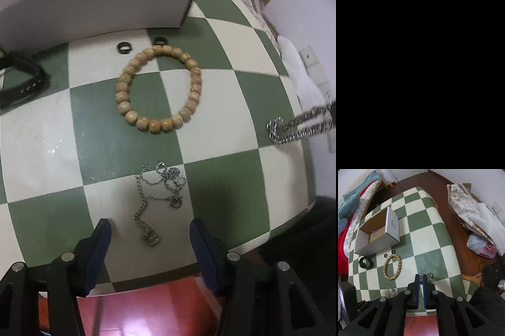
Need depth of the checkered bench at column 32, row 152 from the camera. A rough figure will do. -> Maybe 4 in.
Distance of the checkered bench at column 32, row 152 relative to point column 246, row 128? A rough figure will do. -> About 7 in.
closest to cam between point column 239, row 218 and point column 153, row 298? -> Point column 239, row 218, I think.
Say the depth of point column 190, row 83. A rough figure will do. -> I'd estimate 6 in.
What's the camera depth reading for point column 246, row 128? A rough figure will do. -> Roughly 6 in from the viewpoint.
